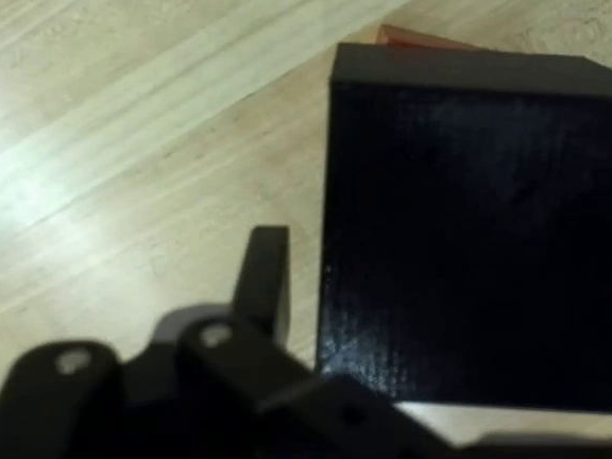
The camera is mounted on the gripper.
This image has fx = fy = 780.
please estimate depth for the black cube at (499, 192)
(in millimeters)
about 145 millimetres
How long would a straight line from the black cube at (499, 192) to point (410, 299) be (millimeters)?
about 27 millimetres
Depth to point (410, 299), please. (in millimeters)
about 153 millimetres
From the camera, how far is point (312, 222) (millimeters)?
about 279 millimetres
Checking: how far is point (5, 80) from point (312, 222) (millimeters)?
about 116 millimetres
